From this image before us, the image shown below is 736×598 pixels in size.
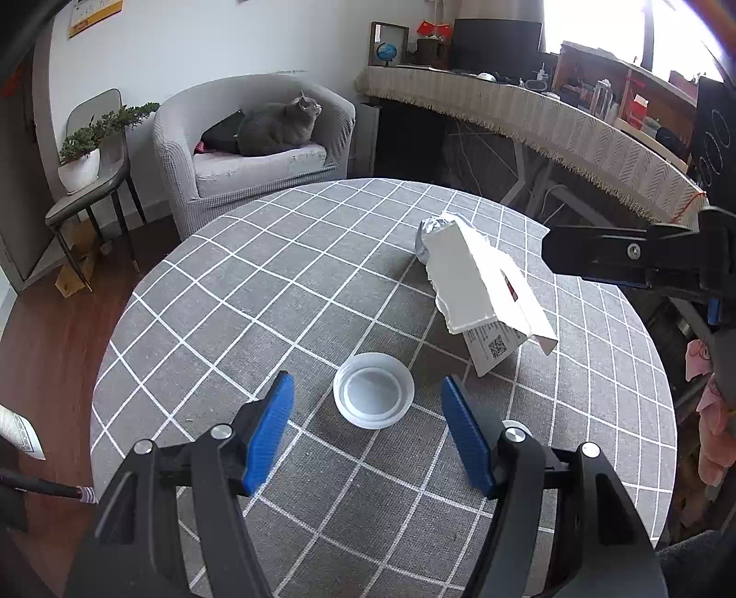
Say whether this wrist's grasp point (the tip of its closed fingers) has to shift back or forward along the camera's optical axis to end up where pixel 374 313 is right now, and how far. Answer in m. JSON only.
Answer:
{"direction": "forward", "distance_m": 0.049}

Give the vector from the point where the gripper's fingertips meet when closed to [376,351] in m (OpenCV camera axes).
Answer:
(0.006, -0.008, 0.029)

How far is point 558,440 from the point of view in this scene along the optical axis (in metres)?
0.12

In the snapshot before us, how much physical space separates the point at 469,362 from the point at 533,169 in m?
1.12

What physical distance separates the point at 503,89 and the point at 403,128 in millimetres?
727

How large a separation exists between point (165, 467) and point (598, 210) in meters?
1.17

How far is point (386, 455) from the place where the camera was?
12.0 cm

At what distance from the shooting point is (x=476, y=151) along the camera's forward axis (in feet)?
4.12

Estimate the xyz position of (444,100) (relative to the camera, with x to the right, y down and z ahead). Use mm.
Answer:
(304, -793, 855)

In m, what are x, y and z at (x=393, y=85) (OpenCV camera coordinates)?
(0.133, -1.050, 1.047)

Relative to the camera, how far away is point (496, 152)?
115.1 cm

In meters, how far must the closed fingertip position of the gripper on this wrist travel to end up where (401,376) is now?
0.03

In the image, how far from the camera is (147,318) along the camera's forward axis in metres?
0.16

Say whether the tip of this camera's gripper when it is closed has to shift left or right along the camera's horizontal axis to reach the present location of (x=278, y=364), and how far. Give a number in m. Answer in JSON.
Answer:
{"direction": "left", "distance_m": 0.048}

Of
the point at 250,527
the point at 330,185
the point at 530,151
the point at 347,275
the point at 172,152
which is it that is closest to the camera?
the point at 250,527

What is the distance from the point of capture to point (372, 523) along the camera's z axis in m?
0.10

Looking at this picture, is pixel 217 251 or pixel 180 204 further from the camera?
pixel 180 204

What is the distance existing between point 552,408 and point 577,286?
0.15 metres

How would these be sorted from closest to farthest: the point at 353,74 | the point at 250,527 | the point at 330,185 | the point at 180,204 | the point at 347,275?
1. the point at 250,527
2. the point at 347,275
3. the point at 330,185
4. the point at 180,204
5. the point at 353,74

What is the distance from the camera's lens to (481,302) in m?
0.12

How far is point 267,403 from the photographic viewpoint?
3.55 inches

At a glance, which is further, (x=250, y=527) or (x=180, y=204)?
(x=180, y=204)

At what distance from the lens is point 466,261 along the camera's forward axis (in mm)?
139

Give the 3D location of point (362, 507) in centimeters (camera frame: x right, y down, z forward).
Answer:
(-0.2, 8.9, 10.2)

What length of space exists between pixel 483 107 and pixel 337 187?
0.81m

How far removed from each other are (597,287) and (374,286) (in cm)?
24.0

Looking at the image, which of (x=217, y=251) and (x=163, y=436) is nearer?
(x=163, y=436)
